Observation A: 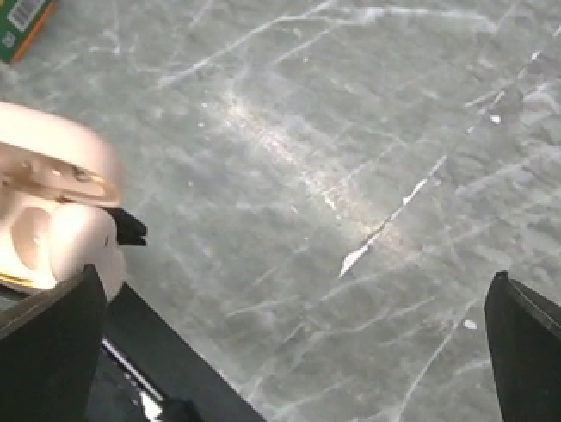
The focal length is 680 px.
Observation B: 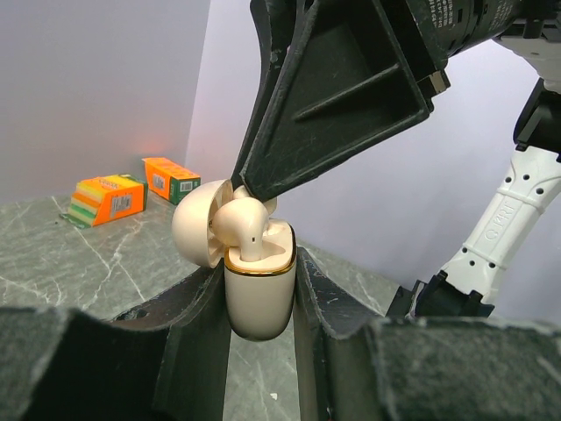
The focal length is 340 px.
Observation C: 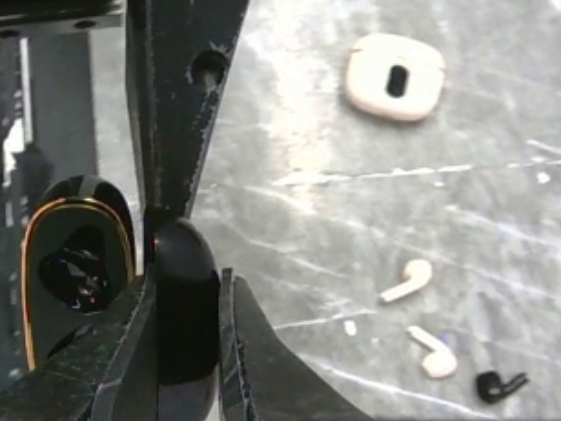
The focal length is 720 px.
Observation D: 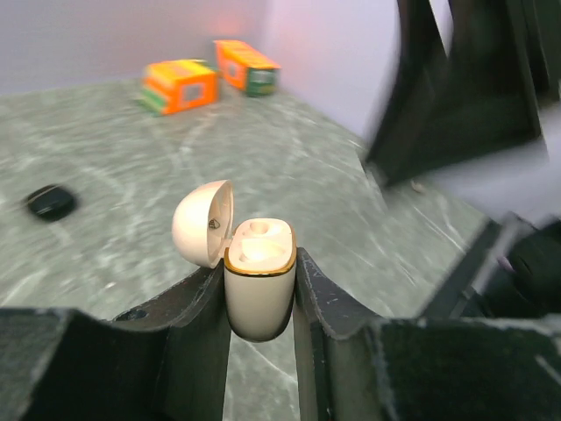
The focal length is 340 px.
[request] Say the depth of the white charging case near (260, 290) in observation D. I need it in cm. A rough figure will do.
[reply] Roughly 10 cm.
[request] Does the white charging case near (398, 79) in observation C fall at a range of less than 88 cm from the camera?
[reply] yes
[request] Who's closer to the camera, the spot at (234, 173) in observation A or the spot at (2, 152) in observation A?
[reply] Pretty sure it's the spot at (2, 152) in observation A.
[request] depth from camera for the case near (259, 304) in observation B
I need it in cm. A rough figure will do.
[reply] Estimated at 10 cm.
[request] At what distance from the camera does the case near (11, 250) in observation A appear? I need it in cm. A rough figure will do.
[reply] Close to 17 cm.
